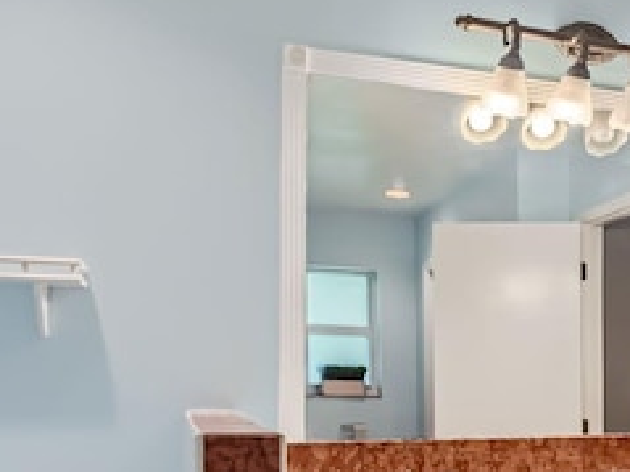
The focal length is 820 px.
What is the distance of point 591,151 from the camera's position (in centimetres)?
217

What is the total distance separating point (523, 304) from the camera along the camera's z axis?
6.88 ft

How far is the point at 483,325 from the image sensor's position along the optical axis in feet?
6.78

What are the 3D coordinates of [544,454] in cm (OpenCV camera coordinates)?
(59, 56, 200)

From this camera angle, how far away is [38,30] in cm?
197

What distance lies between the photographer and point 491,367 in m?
2.05

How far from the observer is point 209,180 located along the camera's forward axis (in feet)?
6.51

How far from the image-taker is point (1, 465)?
1.82 m

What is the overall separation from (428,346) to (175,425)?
2.08ft

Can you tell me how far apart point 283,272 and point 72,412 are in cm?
56

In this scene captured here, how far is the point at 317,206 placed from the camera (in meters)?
2.01

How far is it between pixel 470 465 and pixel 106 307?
94 cm

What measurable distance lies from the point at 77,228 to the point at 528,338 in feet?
3.66

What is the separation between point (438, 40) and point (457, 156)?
0.95ft

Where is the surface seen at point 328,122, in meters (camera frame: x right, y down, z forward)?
(0.04, -0.26, 2.06)

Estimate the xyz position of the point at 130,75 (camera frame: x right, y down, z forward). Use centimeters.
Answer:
(-39, -34, 199)

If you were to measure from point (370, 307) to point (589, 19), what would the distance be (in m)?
0.99

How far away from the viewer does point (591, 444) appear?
6.67 feet
